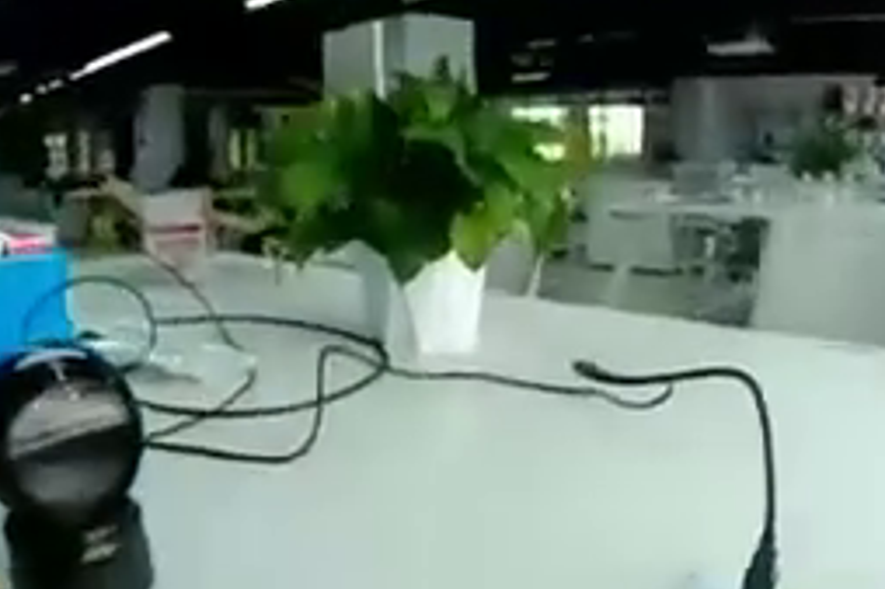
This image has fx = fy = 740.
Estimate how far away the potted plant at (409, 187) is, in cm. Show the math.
Physical span ≈ 24.7 cm
Edges: (309, 109), (493, 253)
Span in pixels = √((493 − 309)² + (253 − 109)²) = 234 px
Depth = focal length × physical span / span in pixels = 740 × 24.7 / 234 = 78.1 cm
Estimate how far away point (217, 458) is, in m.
0.54
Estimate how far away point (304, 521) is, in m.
0.44
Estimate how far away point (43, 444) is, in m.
0.31
